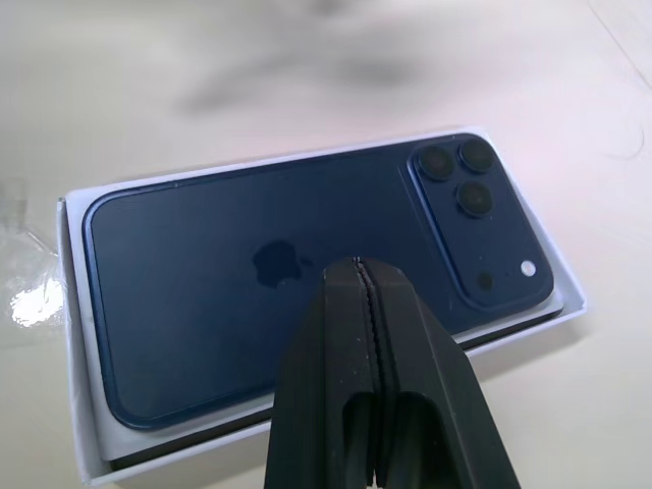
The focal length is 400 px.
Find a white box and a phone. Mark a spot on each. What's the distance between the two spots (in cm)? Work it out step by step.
White box: pixel (96, 473), depth: about 10.3 cm
Phone: pixel (205, 265), depth: about 11.8 cm
Gap in the image plane: about 5.9 cm
Depth gap = 11.8 - 10.3 = 1.5 cm
Total distance = sqrt(gap in the image plane^2 + depth gap^2) = sqrt(5.9^2 + 1.5^2) = 6.1 cm
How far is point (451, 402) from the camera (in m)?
0.059
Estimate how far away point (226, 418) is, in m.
0.106
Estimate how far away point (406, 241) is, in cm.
14.2
